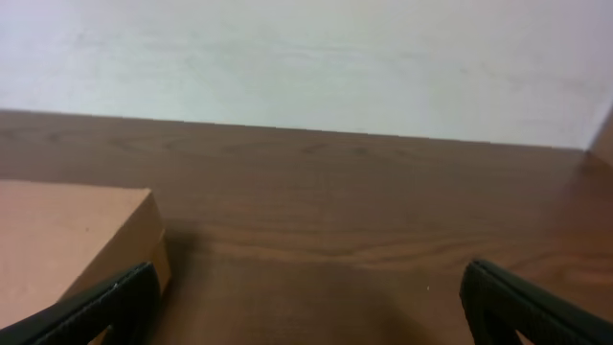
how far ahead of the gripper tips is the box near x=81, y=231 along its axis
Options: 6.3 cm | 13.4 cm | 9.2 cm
9.2 cm
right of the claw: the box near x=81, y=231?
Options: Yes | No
No
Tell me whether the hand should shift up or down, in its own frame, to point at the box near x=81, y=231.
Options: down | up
down
